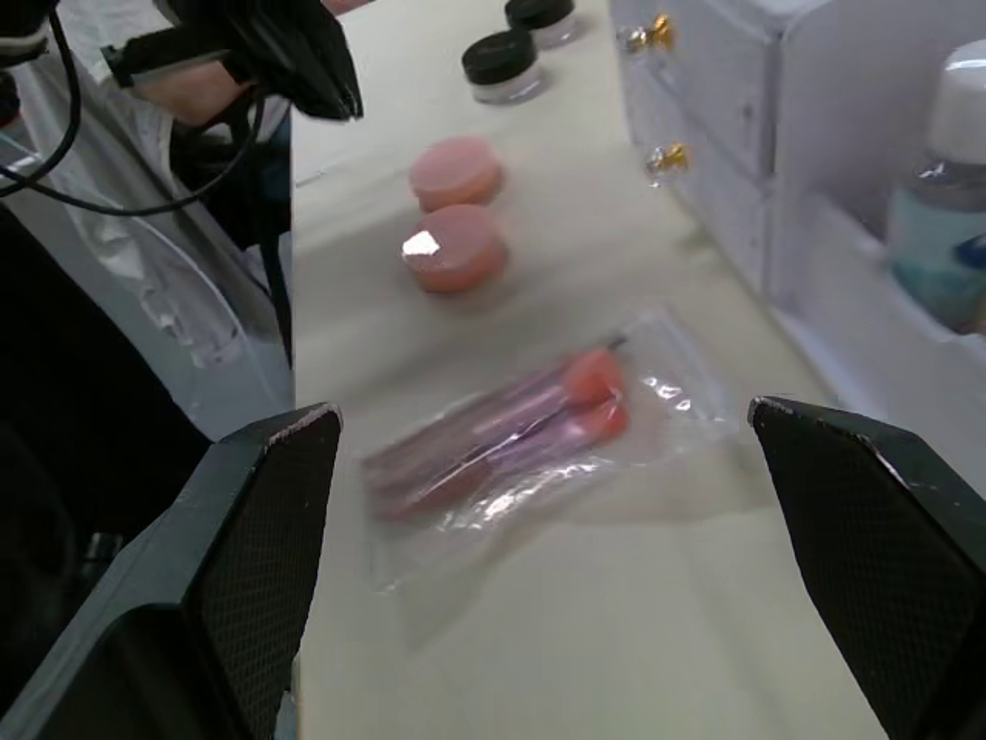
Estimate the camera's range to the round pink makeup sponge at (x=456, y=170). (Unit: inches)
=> Roughly 14.6 in from the viewpoint.
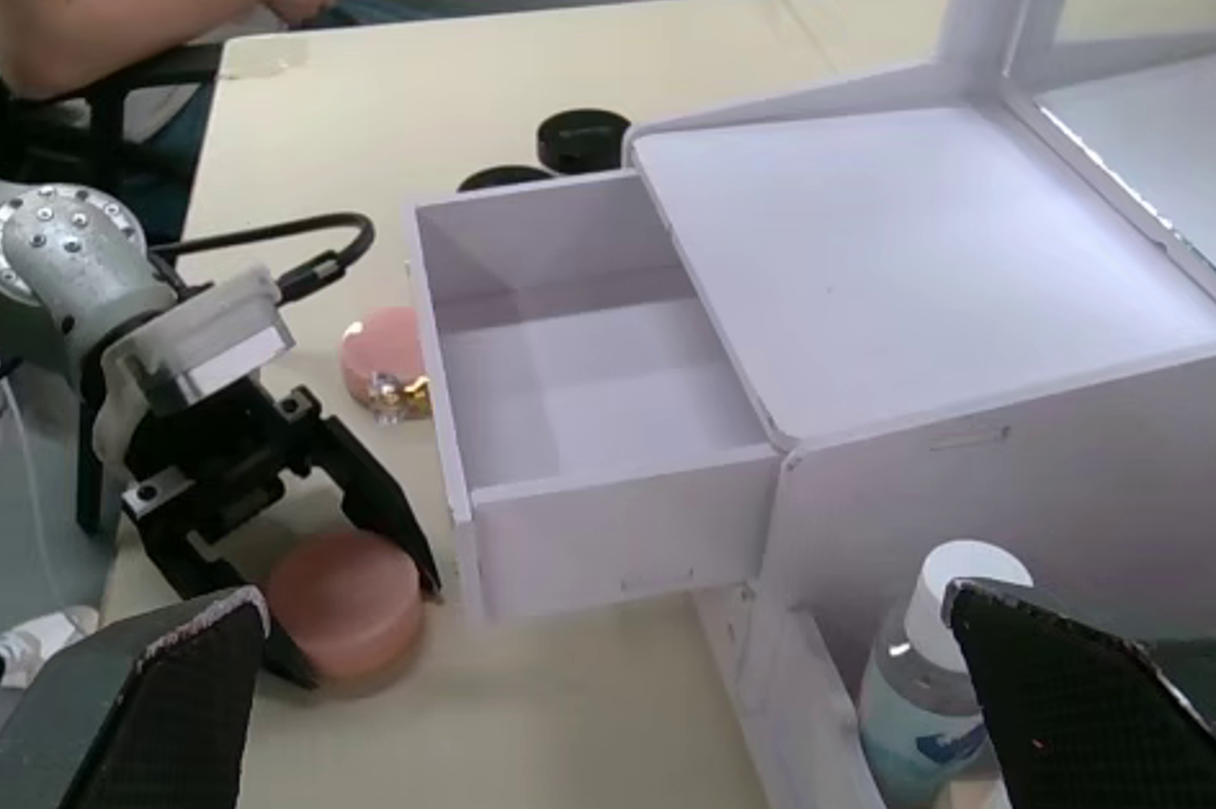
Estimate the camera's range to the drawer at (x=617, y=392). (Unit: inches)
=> Roughly 12.6 in from the viewpoint.
